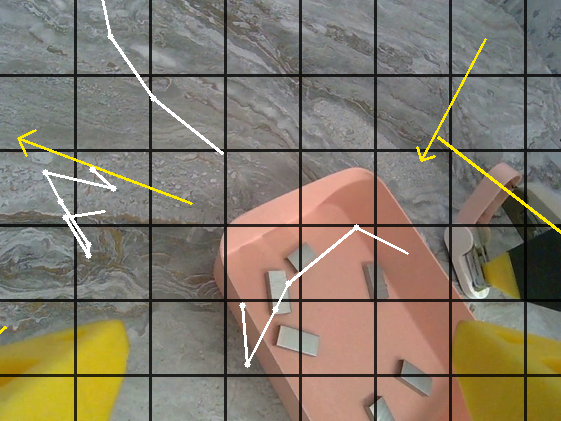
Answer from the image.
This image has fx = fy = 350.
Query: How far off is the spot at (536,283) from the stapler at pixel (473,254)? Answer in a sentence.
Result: I'd say 2.0 in.
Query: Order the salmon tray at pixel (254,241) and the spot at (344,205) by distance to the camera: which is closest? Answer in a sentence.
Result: The salmon tray at pixel (254,241) is nearer the lens.
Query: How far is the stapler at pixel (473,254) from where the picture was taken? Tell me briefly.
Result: Looks like 11.0 in.
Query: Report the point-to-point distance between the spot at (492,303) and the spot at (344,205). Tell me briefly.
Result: Around 6.5 in.
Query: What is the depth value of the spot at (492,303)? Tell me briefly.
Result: About 11.7 in.
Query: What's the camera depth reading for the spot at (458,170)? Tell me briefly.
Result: Maybe 14.1 in.
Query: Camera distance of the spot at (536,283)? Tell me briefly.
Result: Looks like 9.3 in.
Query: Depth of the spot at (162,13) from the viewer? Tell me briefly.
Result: About 11.0 in from the camera.
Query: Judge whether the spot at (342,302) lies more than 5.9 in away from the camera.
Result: yes
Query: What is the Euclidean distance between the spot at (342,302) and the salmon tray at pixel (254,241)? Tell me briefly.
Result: 2.9 in or so.
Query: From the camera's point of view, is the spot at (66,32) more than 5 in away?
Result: yes
